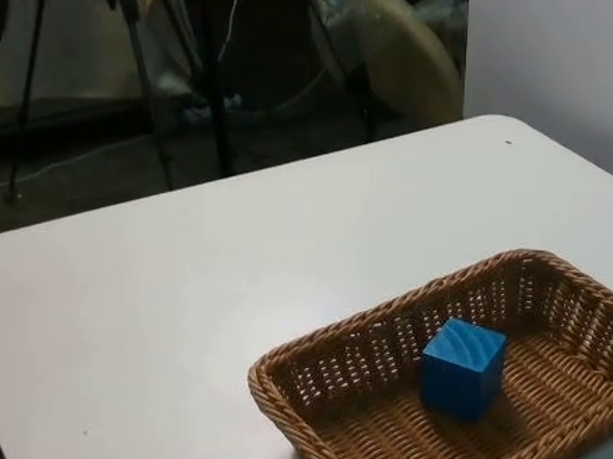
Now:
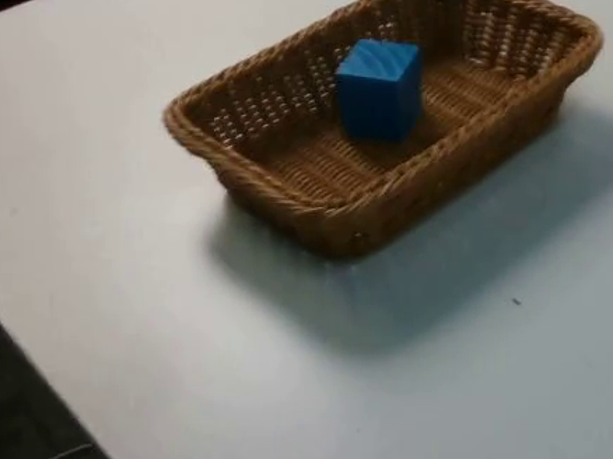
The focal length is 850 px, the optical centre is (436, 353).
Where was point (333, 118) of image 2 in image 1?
[412, 384]
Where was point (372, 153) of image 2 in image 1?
[446, 431]
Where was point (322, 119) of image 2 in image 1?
[401, 382]
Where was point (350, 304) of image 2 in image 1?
out of view
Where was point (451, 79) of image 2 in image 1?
[533, 359]
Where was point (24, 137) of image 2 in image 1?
[108, 351]
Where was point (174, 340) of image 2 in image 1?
out of view
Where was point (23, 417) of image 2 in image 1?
out of view
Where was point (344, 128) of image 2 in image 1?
[421, 396]
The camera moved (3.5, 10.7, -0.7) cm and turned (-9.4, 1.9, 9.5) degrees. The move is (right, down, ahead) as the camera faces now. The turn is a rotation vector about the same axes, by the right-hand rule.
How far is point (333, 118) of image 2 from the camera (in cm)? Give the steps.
In image 1: (412, 384)
Lens distortion: small
With the camera's turn undone = (412, 384) rotated by (9.4, -1.9, -9.5) degrees = (377, 250)
Disparity in y = 250 - 118 = 132 px
Pixels from centre = 250 - 353 = -103 px
Depth = (focal length · move down - pixels from centre · move ahead) / disparity = (850 · 10.7 - (-103) · (-0.7)) / 132 = (9095 - 72.1) / 132 = 9022.9 / 132 = 68.4 cm
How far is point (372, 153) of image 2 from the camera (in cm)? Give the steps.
In image 1: (446, 431)
Lens distortion: small
With the camera's turn undone = (446, 431) rotated by (9.4, -1.9, -9.5) degrees = (419, 291)
Disparity in y = 291 - 153 = 138 px
Pixels from centre = 291 - 353 = -62 px
Depth = (focal length · move down - pixels from centre · move ahead) / disparity = (850 · 10.7 - (-62) · (-0.7)) / 138 = (9095 - 43.4) / 138 = 9051.6 / 138 = 65.6 cm
